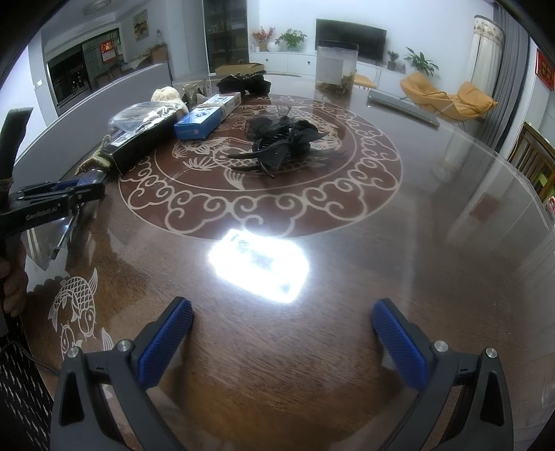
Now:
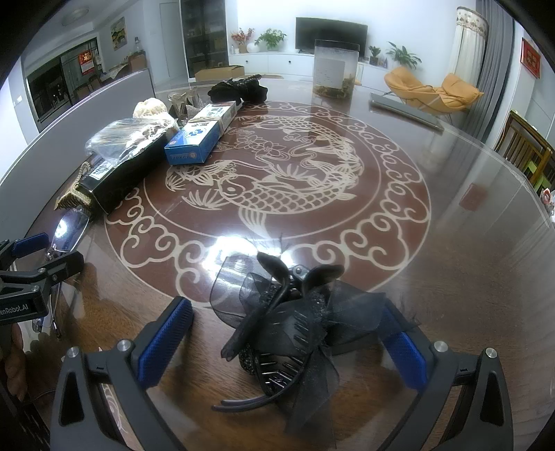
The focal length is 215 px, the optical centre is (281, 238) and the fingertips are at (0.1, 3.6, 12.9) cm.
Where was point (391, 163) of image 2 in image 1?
[370, 144]
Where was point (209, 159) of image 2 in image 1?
[210, 136]
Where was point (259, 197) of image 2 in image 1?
[243, 162]
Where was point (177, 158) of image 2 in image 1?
[183, 134]
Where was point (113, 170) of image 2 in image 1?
[131, 139]
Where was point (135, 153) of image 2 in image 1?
[149, 126]
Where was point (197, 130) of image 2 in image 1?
[202, 113]
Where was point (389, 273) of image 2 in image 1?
[342, 222]
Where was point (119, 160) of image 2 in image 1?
[136, 132]
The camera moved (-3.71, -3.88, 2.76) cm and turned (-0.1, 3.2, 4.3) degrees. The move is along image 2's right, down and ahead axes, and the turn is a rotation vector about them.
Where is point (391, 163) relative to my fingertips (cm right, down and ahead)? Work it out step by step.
In image 1: (370, 144)
Lens distortion: too large to triangulate
Estimated depth ≈ 21.1 cm
Right of the camera ≈ 12.5 cm
Down from the camera ≈ -8.5 cm
From the fingertips = (right, down, depth) − fingertips = (12.5, -8.5, 21.1) − (0.1, 3.6, 12.9) = (12.4, -12.1, 8.2) cm
Between the fingers? no
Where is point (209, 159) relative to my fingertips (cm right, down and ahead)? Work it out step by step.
In image 1: (210, 136)
Lens distortion: too large to triangulate
Estimated depth ≈ 20.7 cm
Right of the camera ≈ -7.7 cm
Down from the camera ≈ -8.4 cm
From the fingertips = (right, down, depth) − fingertips = (-7.7, -8.4, 20.7) − (0.1, 3.6, 12.9) = (-7.8, -12.0, 7.8) cm
Between the fingers? no
